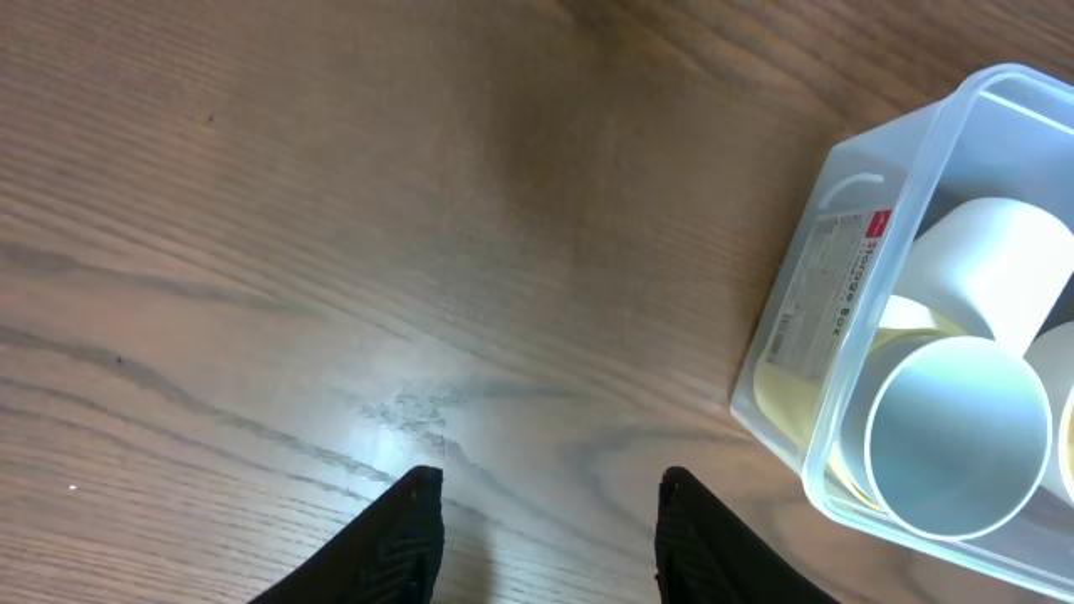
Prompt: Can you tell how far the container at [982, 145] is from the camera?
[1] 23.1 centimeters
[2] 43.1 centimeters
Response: [1] 23.1 centimeters

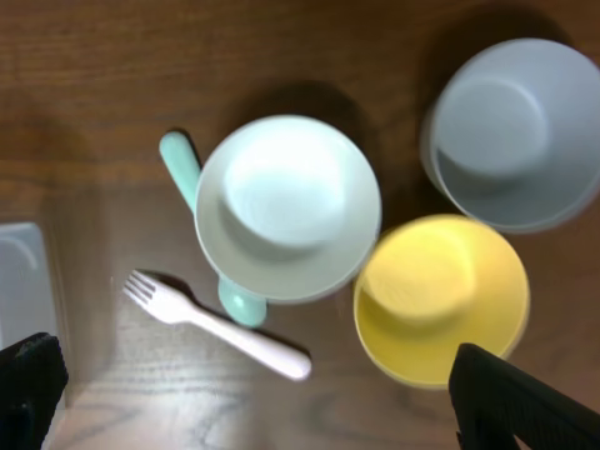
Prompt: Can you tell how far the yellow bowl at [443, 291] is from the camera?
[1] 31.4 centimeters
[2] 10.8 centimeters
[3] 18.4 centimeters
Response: [1] 31.4 centimeters

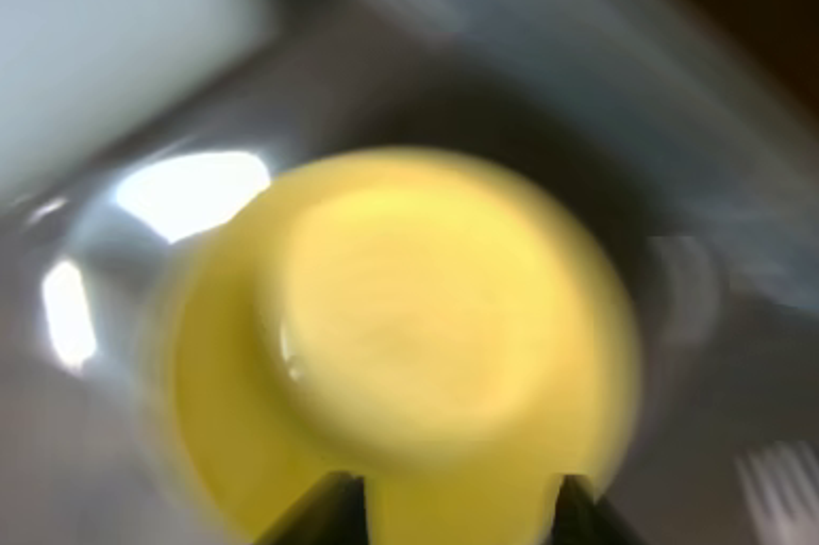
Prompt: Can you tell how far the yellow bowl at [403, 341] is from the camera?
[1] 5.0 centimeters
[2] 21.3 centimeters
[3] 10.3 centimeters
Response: [2] 21.3 centimeters

